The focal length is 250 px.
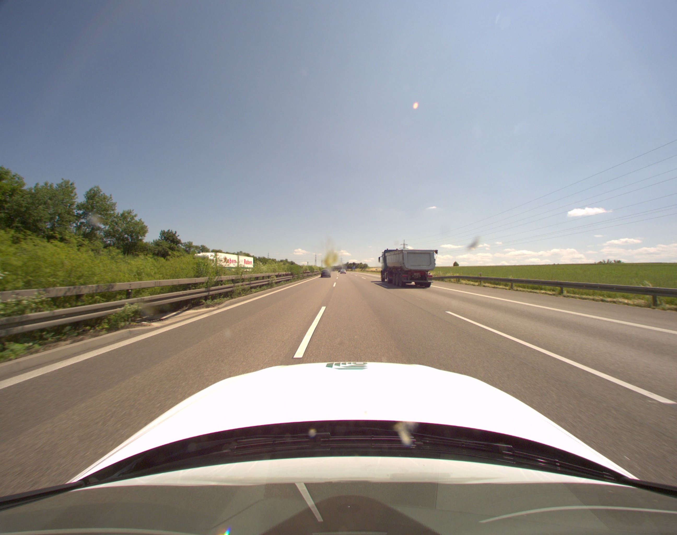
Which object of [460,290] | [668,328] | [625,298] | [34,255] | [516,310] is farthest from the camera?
[460,290]

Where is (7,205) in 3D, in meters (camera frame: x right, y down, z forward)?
(-32.75, -5.83, 24.69)

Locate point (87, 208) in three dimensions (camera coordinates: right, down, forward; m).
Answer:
(-31.28, -6.89, 30.98)

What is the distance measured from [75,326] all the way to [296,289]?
45.4 ft

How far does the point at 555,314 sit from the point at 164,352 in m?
10.4

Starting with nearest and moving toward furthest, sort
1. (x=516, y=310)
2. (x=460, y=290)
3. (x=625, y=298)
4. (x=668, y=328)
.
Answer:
1. (x=668, y=328)
2. (x=516, y=310)
3. (x=625, y=298)
4. (x=460, y=290)

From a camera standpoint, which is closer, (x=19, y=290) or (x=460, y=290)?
(x=19, y=290)

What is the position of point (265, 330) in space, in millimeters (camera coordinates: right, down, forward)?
(-1949, 1593, 6351)

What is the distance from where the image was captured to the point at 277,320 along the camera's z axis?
753 centimetres

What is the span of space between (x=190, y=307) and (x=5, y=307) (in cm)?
564

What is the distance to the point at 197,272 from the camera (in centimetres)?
1021

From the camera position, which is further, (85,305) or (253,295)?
(253,295)

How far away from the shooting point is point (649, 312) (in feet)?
26.5

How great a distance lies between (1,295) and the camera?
169 inches

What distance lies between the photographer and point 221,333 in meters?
6.04

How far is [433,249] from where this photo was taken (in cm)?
1903

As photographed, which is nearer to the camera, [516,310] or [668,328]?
[668,328]

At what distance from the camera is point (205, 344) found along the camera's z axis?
520 centimetres

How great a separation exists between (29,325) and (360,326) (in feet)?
21.1

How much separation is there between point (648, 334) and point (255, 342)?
27.9 feet

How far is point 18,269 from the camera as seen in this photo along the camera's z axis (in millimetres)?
4671

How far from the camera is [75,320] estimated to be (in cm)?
532

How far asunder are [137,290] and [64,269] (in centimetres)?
229
